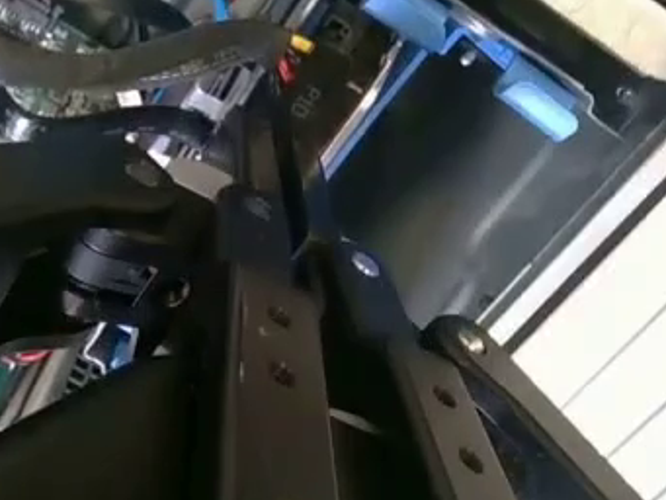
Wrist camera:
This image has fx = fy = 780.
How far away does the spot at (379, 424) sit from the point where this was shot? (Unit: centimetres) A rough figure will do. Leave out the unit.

10

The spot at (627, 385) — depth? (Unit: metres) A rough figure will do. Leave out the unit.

0.39

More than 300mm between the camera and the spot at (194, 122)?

No

